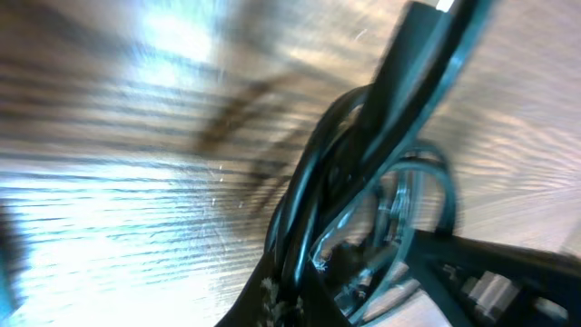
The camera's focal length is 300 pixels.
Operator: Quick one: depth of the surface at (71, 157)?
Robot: The depth is 0.087 m.
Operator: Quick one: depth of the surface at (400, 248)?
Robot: The depth is 0.163 m.
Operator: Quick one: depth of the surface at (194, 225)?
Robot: The depth is 0.120 m.
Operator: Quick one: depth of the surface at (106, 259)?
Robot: The depth is 0.106 m.
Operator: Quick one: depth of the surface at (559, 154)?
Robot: The depth is 0.352 m.
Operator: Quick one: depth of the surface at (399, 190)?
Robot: The depth is 0.162 m.
